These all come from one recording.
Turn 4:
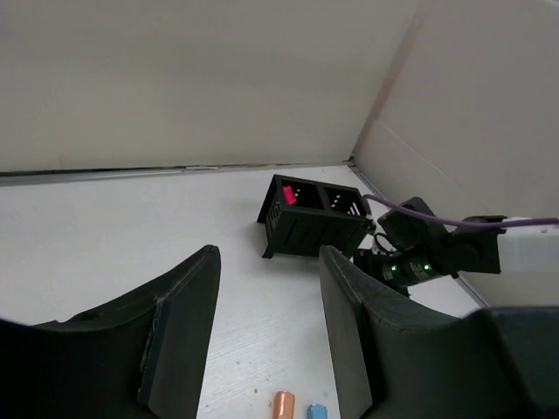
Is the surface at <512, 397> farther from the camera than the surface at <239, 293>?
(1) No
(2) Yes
1
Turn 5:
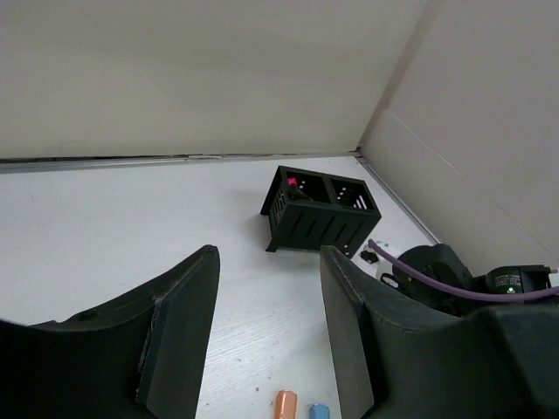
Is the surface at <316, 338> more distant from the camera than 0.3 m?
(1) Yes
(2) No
1
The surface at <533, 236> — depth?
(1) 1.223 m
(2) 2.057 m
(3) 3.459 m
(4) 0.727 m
4
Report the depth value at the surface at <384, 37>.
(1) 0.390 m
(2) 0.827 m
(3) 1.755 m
2
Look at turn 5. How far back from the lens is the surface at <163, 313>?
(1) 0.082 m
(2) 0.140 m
1
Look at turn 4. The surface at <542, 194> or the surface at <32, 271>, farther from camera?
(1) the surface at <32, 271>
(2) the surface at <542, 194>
2
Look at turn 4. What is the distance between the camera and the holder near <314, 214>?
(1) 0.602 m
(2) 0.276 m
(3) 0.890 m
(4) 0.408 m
1
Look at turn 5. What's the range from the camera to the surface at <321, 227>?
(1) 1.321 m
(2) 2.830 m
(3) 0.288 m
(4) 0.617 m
4
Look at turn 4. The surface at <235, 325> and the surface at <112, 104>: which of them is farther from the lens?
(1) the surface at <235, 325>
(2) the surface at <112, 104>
2
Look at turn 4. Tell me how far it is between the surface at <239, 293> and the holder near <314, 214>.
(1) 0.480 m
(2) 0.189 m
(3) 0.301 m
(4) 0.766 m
2
